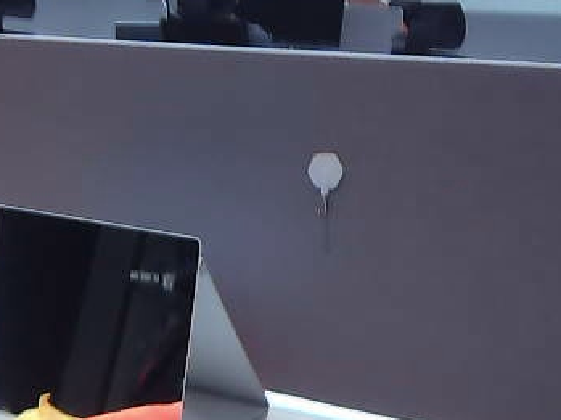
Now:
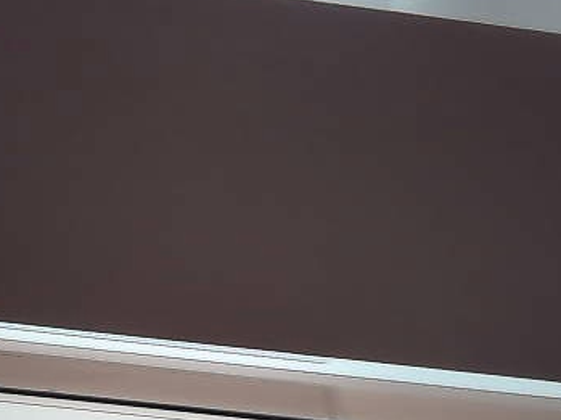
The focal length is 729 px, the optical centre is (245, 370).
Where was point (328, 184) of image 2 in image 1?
out of view
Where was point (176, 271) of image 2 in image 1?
[553, 381]
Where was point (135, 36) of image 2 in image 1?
[541, 133]
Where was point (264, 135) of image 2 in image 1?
out of view
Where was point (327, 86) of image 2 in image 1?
out of view
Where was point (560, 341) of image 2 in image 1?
out of view
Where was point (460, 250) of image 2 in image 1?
out of view
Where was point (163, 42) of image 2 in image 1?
out of view
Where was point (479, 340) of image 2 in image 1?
out of view
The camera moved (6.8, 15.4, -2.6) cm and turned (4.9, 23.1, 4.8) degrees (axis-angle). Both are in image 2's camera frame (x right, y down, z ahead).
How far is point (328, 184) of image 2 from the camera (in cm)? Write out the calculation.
In image 1: out of view, so can't triangulate
Depth ≈ 69.1 cm
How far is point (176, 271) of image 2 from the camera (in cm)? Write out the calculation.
In image 1: (553, 381)
Lens distortion: small
Corrected for the turn = (553, 381) rotated by (-4.9, -23.1, -4.8) degrees = (246, 429)
Parallax in y = 429 − 271 = 158 px
Pixels from centre = 429 − 370 = 59 px
Depth = (focal length × move down − pixels from centre × move ahead) / parallax = (729 × 15.4 − 59 × (-2.6)) / 158 = (11226.6 − (-153.4)) / 158 = 11380 / 158 = 72.0 cm
